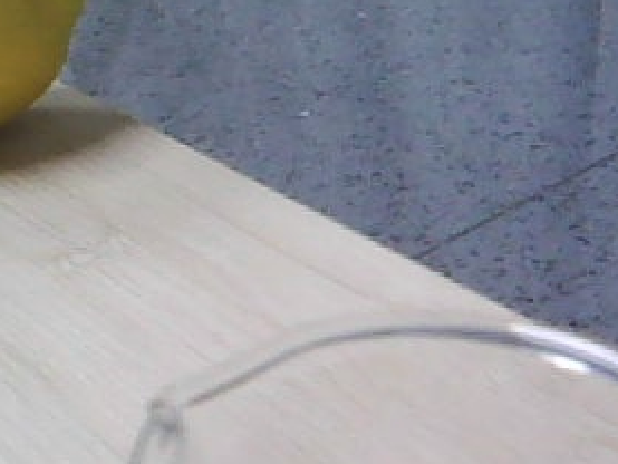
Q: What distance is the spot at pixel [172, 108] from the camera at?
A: Approx. 0.367 metres
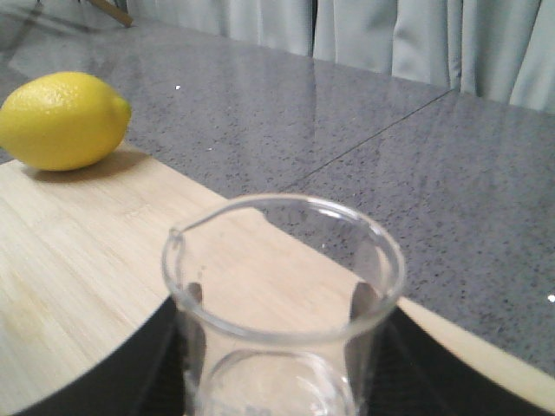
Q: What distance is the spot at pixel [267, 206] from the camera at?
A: Approx. 0.119 metres
